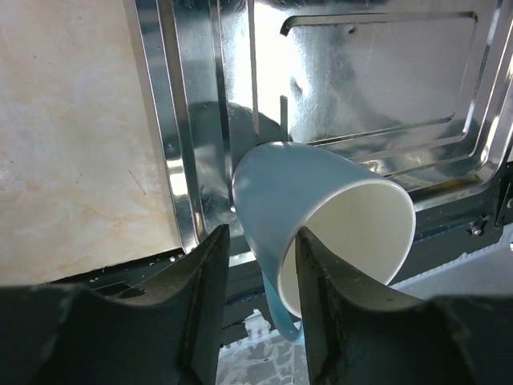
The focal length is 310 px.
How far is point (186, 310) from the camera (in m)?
0.068
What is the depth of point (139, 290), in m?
0.075
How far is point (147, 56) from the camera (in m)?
0.170
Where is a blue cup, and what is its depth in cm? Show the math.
Position in the image: (291, 186)
Endpoints: (254, 253), (410, 199)
Span in pixels = √((410 - 254)² + (253 - 199)²) = 165 px
Actual span ≈ 8.1 cm
Distance = focal length × actual span / span in pixels = 310 × 8.1 / 165 = 15.2 cm
